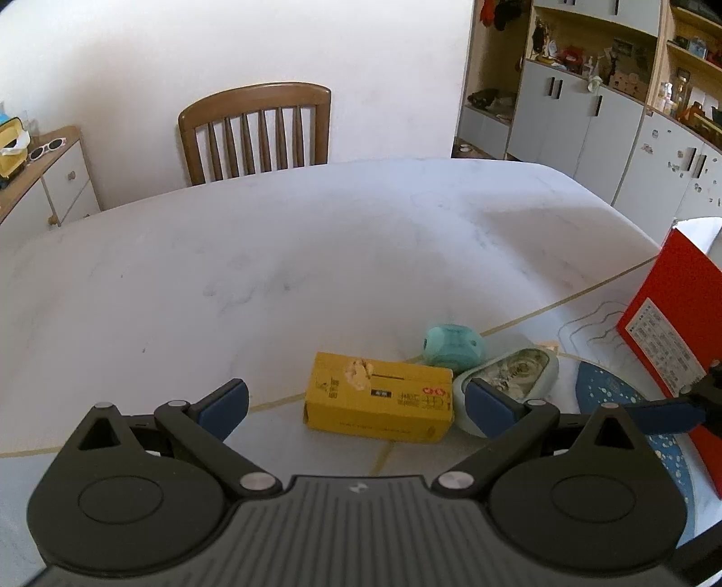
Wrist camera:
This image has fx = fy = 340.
- If the wooden chair located at (263,99) and the pale blue-green correction tape dispenser located at (510,375) were towed in a line straight toward the camera, would the pale blue-green correction tape dispenser located at (510,375) be in front?
A: yes
B: no
- A: yes
- Suppose a lens blur is added that grows stronger with distance from the camera. Which of the wooden chair located at (263,99) or the pale blue-green correction tape dispenser located at (510,375) would be less blurred?
A: the wooden chair
B: the pale blue-green correction tape dispenser
- B: the pale blue-green correction tape dispenser
- Suppose the wooden chair located at (263,99) leans over sideways onto the pale blue-green correction tape dispenser located at (510,375). Which side of the wooden chair located at (263,99) should be propped, left or right, camera's view?
A: right
B: left
- A: right
- After spinning the image half a turn, is the pale blue-green correction tape dispenser located at (510,375) on the right-hand side?
A: yes
B: no
- B: no
- Treated as a south-up map, would the pale blue-green correction tape dispenser located at (510,375) lie to the south of the wooden chair located at (263,99)?
A: no
B: yes
- A: no
